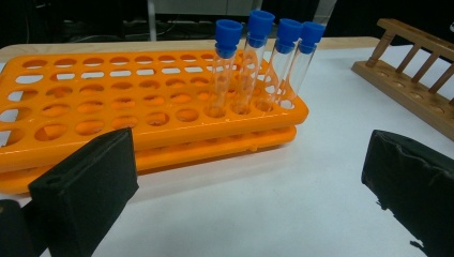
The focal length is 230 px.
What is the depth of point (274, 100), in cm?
20.1
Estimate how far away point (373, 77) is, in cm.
36.8
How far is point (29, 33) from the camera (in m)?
1.046
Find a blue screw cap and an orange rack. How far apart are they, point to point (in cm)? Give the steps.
Blue screw cap: pixel (290, 27), depth ≈ 15.4 cm
Orange rack: pixel (74, 96), depth ≈ 17.7 cm
Offset in the image plane ≈ 16.5 cm
Depth offset = 17.7 − 15.4 = 2.3 cm
Distance = √(offset in the image plane² + depth offset²) = √(16.5² + 2.3²) = 16.7 cm
